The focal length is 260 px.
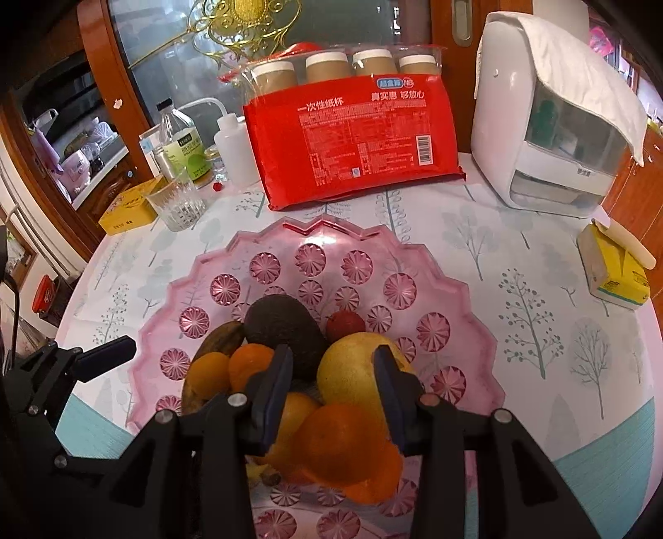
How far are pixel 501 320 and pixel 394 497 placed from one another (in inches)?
7.50

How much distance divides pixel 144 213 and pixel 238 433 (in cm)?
48.7

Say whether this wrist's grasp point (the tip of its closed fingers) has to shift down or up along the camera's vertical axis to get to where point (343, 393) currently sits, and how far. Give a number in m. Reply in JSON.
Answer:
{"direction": "down", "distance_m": 0.025}

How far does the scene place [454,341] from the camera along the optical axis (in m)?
0.160

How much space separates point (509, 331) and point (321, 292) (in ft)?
0.632

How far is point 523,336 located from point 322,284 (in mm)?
211

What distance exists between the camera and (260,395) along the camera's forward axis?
0.081 meters

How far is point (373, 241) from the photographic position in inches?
8.02

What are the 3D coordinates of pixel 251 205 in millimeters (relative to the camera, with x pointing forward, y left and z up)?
(360, 124, 121)

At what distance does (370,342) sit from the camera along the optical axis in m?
0.153

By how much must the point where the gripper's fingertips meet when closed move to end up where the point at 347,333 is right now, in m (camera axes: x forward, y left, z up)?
(0.060, -0.010, 0.000)

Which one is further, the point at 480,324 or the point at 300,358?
the point at 300,358

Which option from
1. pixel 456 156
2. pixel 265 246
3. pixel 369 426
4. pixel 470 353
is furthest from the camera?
pixel 456 156

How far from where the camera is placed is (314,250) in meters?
0.225

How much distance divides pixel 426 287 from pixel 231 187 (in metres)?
0.377

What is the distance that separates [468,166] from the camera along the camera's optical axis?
0.362 meters

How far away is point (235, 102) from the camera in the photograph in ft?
1.269

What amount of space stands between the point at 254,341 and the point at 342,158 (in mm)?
232

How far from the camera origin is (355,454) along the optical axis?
3.73 inches

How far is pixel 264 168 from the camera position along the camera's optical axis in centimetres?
28.6

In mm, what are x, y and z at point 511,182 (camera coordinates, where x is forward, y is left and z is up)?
(260, -245, 141)

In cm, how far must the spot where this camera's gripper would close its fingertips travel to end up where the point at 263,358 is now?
4.9

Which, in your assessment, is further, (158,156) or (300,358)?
(158,156)

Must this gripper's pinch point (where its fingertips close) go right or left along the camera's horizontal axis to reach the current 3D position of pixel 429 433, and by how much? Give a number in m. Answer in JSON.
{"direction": "right", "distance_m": 0.029}

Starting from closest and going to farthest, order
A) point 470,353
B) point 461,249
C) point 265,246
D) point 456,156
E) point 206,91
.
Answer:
1. point 470,353
2. point 265,246
3. point 461,249
4. point 456,156
5. point 206,91

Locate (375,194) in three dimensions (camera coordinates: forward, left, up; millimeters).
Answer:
(338, -61, 128)

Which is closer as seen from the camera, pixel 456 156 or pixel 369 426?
pixel 369 426
